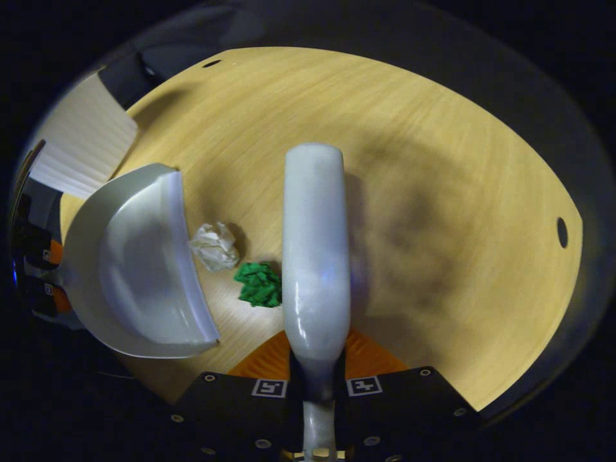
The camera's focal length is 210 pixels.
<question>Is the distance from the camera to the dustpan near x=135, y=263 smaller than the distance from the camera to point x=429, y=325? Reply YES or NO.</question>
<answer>NO</answer>
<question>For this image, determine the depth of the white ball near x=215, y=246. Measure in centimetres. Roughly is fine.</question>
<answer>~15 cm</answer>
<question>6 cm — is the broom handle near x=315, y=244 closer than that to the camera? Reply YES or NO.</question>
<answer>NO</answer>
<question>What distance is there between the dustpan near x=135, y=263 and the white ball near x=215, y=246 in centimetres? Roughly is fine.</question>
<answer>~13 cm</answer>
